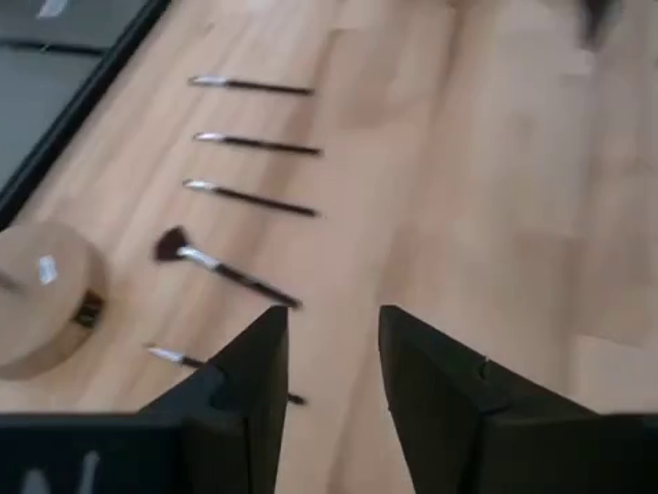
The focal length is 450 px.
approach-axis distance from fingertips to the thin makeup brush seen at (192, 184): 33.4 cm.
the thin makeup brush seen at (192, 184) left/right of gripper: Left.
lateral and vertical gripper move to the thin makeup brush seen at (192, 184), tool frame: Left 11.2 cm / down 3.2 cm.
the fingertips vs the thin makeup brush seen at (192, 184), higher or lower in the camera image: Lower.
